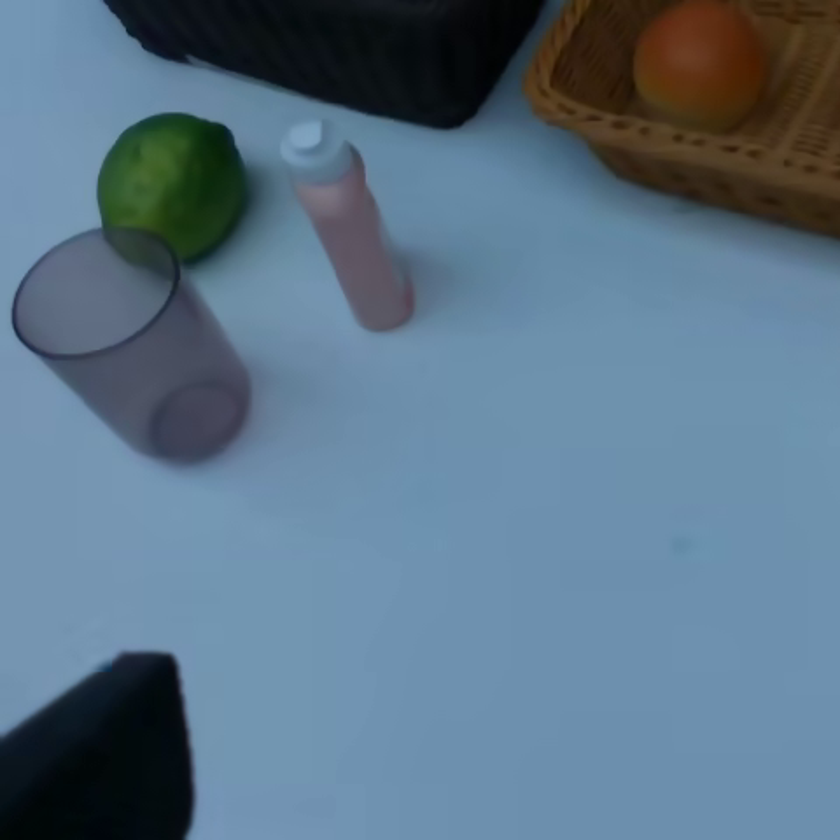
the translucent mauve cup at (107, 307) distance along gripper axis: 35.3cm
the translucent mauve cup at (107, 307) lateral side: left
